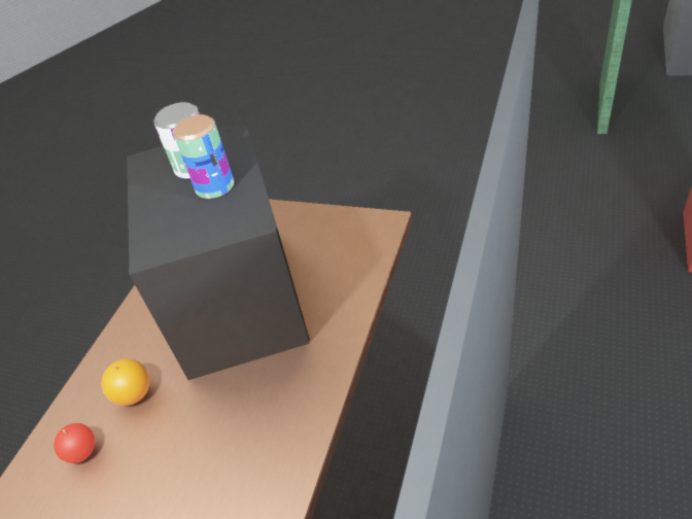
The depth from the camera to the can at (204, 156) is 92.8 centimeters.
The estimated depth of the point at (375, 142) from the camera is 268.7 centimeters.
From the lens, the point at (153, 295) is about 92.6 centimeters away.
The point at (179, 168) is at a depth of 101.8 centimeters.
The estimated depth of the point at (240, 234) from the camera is 91.7 centimeters.
